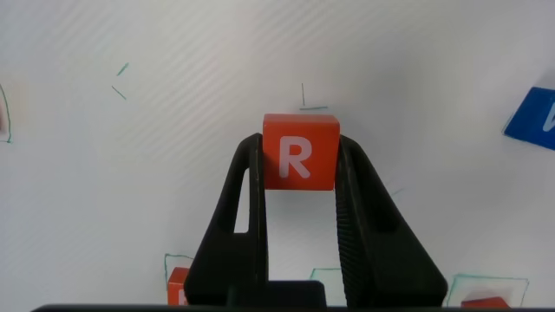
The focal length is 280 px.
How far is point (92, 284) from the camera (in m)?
0.21
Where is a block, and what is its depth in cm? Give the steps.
Position in the image: (299, 135)
Opposite edges: (263, 151), (337, 152)
Span in the image = √((337 − 263)² + (152 − 151)²) = 74 px
Actual span ≈ 2.9 cm
Depth = focal length × actual span ÷ span in the image = 280 × 2.9 ÷ 74 = 11.0 cm
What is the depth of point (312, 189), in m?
0.12
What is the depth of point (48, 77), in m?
0.16
